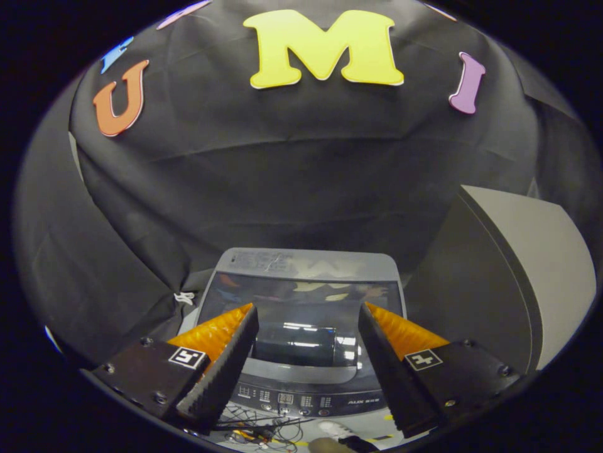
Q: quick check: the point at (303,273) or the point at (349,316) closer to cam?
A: The point at (349,316).
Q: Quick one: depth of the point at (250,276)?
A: 33.1 cm.
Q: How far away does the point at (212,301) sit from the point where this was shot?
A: 30.2 cm.
